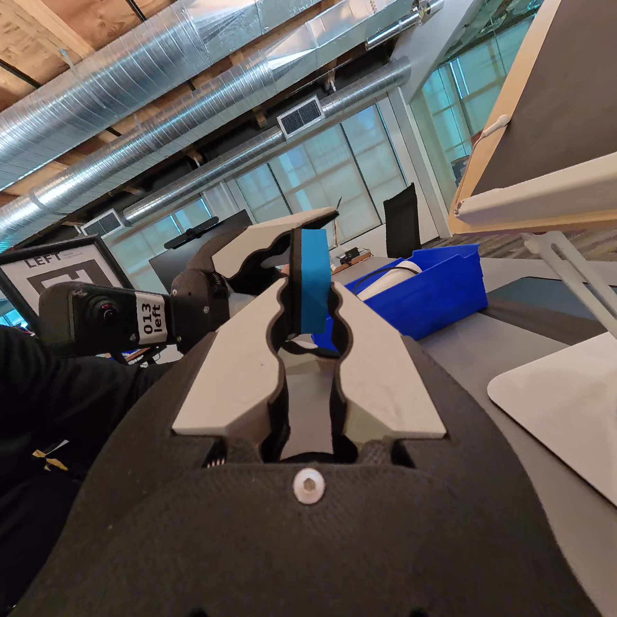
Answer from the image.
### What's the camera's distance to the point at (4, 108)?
100.7in.

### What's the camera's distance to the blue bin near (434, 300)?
15.7in.

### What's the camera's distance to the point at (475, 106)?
170.8in.

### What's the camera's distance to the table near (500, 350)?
12.0in.

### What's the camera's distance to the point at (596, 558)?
5.1in.

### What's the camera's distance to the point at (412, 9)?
119.3in.

